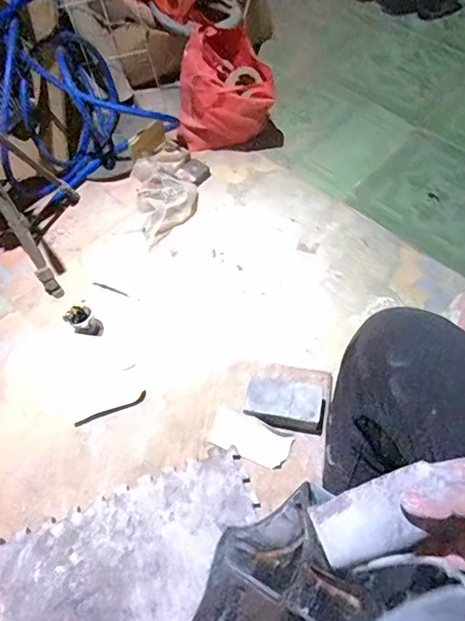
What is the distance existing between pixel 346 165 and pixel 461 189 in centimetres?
31.2

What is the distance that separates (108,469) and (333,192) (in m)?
1.006

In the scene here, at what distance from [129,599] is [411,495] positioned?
0.361m

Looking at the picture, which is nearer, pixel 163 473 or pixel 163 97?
pixel 163 473

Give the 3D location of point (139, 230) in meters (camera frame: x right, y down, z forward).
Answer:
(-0.240, -0.208, 1.260)

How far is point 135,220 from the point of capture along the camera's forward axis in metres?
1.278

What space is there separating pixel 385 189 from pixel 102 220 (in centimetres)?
77.2

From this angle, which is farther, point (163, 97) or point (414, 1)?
point (414, 1)

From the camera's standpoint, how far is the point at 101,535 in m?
0.553

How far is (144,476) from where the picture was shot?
584mm

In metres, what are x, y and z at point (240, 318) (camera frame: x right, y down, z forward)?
(0.019, 0.019, 1.148)

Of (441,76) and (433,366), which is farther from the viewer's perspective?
(441,76)

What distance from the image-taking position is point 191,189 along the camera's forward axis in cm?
130.8

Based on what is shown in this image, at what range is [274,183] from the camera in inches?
53.26

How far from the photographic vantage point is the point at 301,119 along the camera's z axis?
4.734ft

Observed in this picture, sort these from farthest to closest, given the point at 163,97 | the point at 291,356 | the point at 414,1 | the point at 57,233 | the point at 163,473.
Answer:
the point at 414,1 → the point at 163,97 → the point at 57,233 → the point at 291,356 → the point at 163,473

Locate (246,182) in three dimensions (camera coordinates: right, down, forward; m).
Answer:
(0.039, -0.359, 1.363)

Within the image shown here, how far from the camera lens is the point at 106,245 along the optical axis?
126.0 cm

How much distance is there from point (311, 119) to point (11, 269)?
0.944 meters

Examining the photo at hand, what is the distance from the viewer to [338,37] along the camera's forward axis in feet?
5.527

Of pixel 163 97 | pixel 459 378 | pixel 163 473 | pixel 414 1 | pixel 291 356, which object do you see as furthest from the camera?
pixel 414 1

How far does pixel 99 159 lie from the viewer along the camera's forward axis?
4.588 ft

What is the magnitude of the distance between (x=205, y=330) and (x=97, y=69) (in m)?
0.849
